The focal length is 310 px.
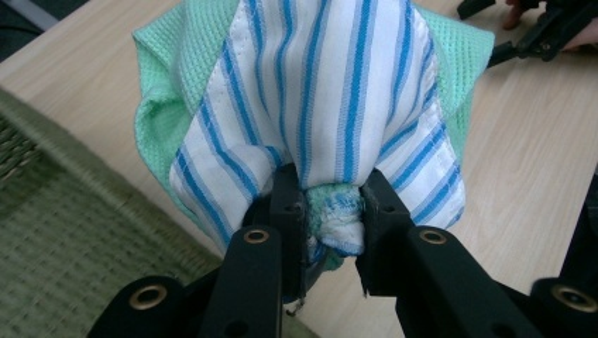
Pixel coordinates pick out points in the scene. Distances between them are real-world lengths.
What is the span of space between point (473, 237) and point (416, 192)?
232 mm

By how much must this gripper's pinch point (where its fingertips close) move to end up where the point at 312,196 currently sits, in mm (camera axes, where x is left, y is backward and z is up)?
(6, 26, 0)

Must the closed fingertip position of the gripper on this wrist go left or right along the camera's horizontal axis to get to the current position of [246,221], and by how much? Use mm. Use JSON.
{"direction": "left", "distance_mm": 25}

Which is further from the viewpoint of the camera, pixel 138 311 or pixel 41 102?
pixel 41 102

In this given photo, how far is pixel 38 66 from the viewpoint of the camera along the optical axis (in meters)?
0.341

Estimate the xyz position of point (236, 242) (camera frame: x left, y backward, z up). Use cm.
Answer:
(1.4, -6.8, -1.6)

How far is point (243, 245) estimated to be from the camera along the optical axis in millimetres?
67

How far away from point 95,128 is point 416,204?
33.4 cm

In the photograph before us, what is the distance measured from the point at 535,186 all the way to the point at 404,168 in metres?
0.291

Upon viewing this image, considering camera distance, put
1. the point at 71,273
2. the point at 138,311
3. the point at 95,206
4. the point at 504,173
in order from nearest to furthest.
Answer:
the point at 138,311 → the point at 71,273 → the point at 95,206 → the point at 504,173

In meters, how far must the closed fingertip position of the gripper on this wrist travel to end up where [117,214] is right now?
0.244

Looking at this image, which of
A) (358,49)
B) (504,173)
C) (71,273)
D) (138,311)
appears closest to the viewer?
(138,311)

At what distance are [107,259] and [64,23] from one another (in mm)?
299

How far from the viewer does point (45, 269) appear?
10.26 inches

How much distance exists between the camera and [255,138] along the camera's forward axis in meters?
0.102

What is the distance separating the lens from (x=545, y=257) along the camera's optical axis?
28.0cm

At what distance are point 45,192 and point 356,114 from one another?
327 millimetres

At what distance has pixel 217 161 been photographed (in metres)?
0.097

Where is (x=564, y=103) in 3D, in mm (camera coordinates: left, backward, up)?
(-301, -344, 75)

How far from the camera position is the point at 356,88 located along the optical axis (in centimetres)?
7.9

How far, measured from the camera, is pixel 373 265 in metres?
0.079

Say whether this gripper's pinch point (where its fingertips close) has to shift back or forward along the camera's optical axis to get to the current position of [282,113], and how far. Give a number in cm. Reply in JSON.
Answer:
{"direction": "back", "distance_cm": 2.3}

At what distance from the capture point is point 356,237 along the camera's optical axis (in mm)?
82

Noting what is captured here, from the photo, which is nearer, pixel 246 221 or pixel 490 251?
pixel 246 221

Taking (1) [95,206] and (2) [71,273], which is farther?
(1) [95,206]

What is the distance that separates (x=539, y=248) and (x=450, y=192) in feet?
0.863

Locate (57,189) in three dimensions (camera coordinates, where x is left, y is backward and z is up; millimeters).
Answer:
(228, -286, -19)
